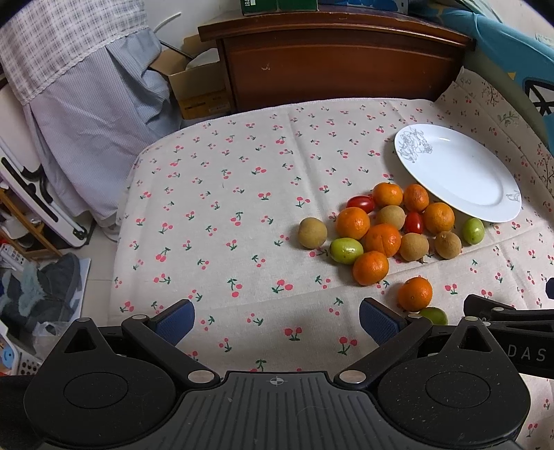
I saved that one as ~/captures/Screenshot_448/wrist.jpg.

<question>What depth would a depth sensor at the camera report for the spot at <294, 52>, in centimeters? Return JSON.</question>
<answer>{"result_cm": 34.3}</answer>
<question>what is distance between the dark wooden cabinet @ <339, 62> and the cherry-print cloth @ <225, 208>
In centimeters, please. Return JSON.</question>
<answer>{"result_cm": 32.1}</answer>
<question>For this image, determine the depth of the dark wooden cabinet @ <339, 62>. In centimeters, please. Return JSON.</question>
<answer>{"result_cm": 35.7}</answer>
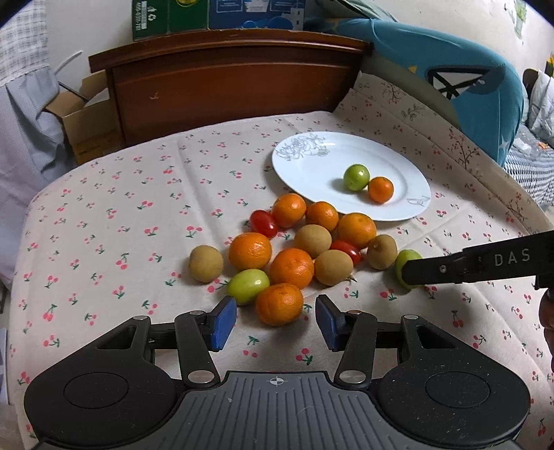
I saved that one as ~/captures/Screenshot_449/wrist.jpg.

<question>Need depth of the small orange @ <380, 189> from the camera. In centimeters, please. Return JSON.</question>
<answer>{"result_cm": 25.9}</answer>
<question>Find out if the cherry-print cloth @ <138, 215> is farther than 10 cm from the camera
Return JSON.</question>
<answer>{"result": true}</answer>
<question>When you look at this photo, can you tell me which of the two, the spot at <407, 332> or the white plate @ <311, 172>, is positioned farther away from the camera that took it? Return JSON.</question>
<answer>{"result": "white plate @ <311, 172>"}</answer>
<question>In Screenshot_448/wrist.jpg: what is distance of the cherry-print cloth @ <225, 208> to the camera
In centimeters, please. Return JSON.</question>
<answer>{"result_cm": 28.2}</answer>
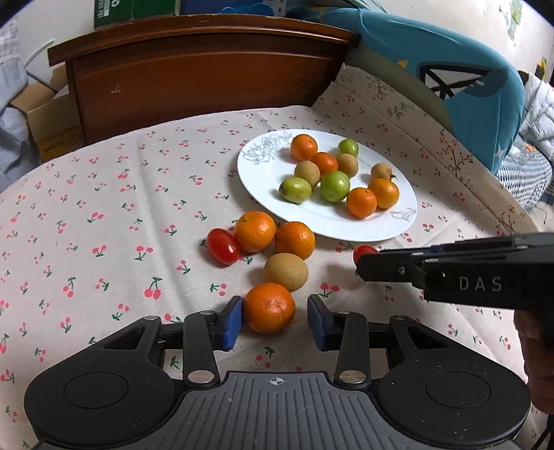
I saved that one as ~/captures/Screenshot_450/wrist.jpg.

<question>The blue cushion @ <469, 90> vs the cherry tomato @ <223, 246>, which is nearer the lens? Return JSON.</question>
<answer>{"result": "cherry tomato"}</answer>
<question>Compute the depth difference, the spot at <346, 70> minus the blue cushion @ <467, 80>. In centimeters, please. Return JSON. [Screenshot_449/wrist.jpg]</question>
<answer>{"result_cm": 17.7}</answer>
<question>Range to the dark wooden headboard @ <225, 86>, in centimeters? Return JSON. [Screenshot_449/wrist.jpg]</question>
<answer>{"result_cm": 36.7}</answer>
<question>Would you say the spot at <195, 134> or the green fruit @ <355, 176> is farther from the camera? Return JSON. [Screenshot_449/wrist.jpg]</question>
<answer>{"result": "spot at <195, 134>"}</answer>
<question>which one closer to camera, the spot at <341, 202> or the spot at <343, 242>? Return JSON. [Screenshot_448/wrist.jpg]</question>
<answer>{"result": "spot at <343, 242>"}</answer>
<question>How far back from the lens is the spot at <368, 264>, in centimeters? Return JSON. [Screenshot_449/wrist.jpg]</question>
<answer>{"result_cm": 21.3}</answer>
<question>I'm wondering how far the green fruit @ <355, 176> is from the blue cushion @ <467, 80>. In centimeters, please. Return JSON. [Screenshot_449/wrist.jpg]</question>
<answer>{"result_cm": 24.4}</answer>
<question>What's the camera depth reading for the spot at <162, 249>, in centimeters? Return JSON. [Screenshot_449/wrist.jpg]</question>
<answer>{"result_cm": 21.3}</answer>
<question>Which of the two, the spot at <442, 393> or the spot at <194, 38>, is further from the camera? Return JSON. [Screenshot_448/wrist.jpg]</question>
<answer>{"result": "spot at <194, 38>"}</answer>
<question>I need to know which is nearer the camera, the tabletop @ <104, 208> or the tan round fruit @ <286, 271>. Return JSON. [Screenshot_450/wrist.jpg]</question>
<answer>{"result": "tan round fruit"}</answer>
